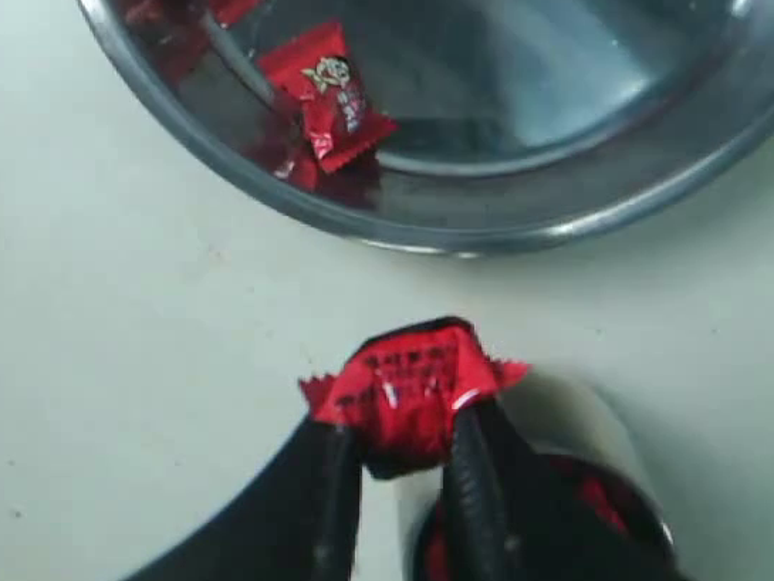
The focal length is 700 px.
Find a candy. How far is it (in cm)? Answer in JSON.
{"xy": [411, 389], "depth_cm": 9.8}
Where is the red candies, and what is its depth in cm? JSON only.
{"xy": [331, 90], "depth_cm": 21.4}
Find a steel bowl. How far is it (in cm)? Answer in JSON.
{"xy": [529, 223], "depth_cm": 19.8}
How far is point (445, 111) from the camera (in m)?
0.229
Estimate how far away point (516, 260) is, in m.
0.230
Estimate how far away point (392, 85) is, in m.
0.230
